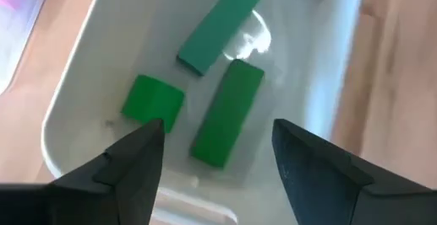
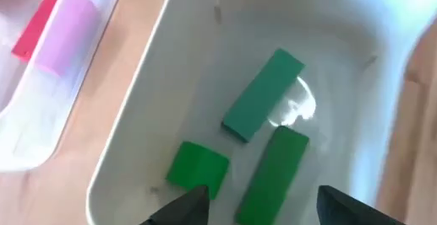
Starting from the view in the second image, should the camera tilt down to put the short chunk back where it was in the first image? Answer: yes
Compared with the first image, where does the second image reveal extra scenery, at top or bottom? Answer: top
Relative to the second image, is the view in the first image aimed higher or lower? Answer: lower
